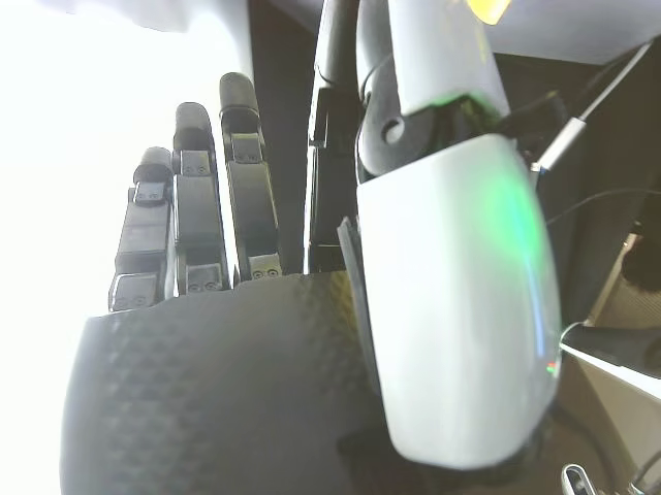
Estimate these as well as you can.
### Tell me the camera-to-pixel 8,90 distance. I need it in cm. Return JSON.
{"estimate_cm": 29.1}

